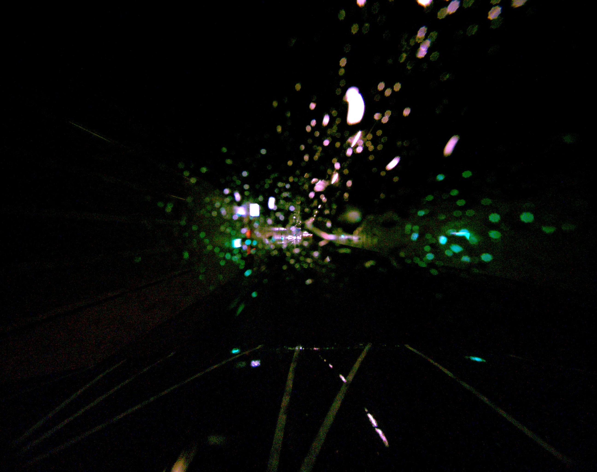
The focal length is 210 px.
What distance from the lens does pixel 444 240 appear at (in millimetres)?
9169

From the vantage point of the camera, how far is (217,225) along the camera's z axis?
6.33m

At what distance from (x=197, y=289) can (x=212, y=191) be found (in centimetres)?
272

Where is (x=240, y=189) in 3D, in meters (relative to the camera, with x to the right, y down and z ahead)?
(-2.53, -2.09, 8.98)

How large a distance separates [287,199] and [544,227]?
16.1m

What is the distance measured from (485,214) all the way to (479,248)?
3.82 feet

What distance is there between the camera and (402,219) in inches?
510

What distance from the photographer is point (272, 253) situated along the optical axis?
19133 millimetres

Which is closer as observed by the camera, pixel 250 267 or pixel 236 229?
pixel 236 229

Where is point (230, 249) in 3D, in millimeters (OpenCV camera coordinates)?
(-2476, 404, 7509)

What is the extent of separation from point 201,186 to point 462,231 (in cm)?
926

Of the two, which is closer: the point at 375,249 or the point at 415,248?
the point at 415,248

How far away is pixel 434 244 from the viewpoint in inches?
391

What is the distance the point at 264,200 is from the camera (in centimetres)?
1508

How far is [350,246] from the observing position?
25.6 meters

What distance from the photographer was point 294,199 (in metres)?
19.2

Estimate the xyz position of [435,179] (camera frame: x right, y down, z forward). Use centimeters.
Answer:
(626, -270, 964)

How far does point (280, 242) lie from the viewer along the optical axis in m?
28.2

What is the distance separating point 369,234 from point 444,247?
10.5 m

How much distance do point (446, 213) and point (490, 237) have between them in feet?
7.67

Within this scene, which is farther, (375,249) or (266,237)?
(375,249)

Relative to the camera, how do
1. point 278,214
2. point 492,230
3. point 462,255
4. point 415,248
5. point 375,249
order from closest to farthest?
point 492,230, point 462,255, point 415,248, point 375,249, point 278,214

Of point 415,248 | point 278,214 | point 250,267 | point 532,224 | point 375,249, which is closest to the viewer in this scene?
point 532,224
